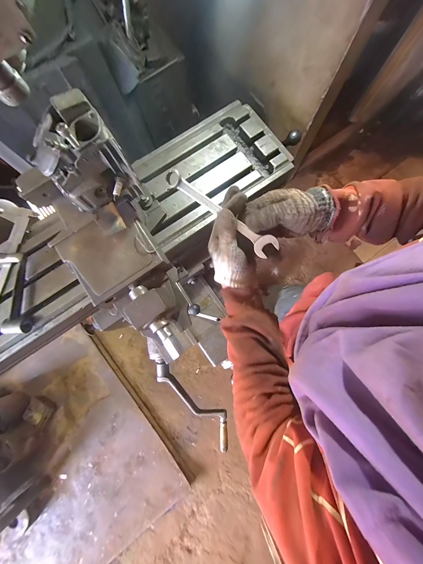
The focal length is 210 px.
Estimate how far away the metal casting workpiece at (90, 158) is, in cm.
30.2
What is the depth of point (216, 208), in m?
0.332
